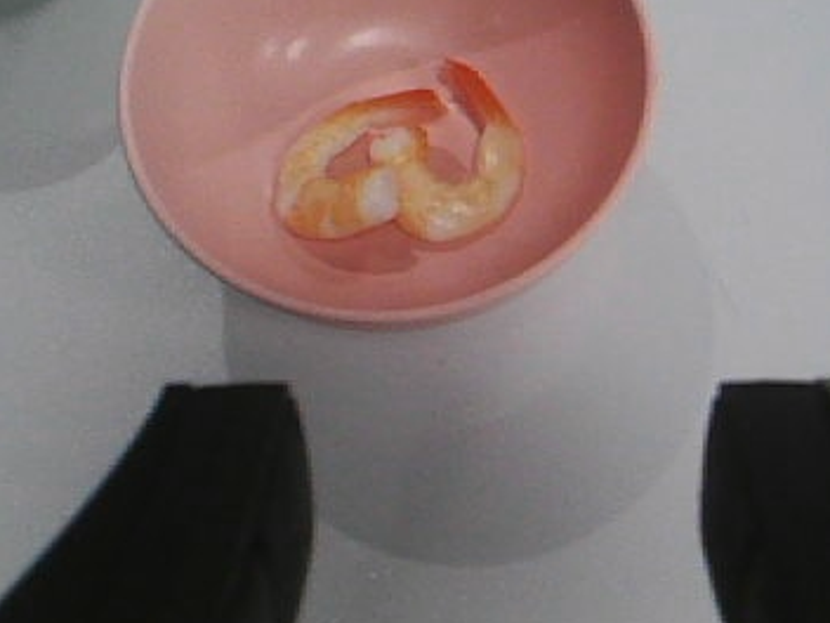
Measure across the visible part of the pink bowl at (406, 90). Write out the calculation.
True size ≈ 13.3 cm
Opposite edges: (121, 90), (651, 90)
Size in pixels = 651 - 121 = 530 px
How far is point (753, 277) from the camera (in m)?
0.331
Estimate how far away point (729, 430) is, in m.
0.107
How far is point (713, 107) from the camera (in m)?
0.355
